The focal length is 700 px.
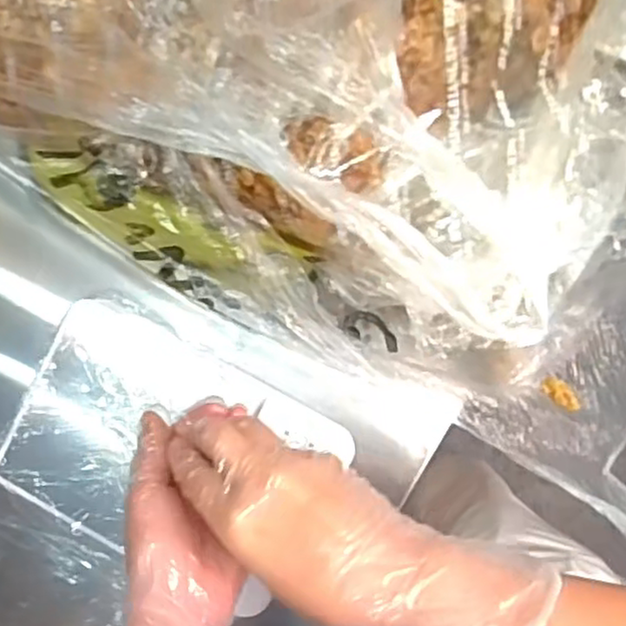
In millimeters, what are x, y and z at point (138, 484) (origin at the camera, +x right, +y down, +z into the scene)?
(-93, 91, 347)

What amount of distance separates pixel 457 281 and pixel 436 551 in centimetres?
15.1

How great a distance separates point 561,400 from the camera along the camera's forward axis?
1.547 feet

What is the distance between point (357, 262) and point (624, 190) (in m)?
0.15

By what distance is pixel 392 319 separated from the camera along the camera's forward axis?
46.2 cm

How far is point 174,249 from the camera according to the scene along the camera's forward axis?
0.43 m

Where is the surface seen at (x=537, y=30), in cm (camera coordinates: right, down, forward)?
(11.0, -13.7, 41.8)

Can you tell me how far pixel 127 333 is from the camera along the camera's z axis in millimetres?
483

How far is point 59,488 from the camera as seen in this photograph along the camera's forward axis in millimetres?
462

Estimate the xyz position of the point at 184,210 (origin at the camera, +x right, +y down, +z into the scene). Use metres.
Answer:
(-0.074, -0.052, 0.397)

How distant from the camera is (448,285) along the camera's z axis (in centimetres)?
38.6

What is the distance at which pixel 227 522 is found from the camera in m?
0.28

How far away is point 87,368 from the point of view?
0.47 m

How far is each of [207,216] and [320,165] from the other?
0.07 metres

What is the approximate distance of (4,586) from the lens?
51.1 cm

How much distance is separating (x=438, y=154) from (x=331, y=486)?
0.535 feet

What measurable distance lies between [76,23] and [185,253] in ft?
0.45
